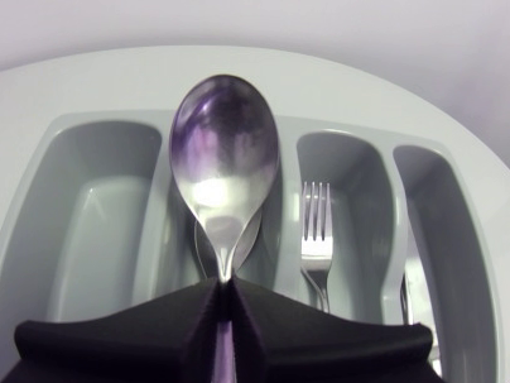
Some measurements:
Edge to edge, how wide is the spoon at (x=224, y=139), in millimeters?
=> I'd estimate 34 mm.
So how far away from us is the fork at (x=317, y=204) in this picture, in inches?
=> I'd say 7.2 in.
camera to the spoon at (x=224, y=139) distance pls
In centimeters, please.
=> Estimated at 9.7 cm.
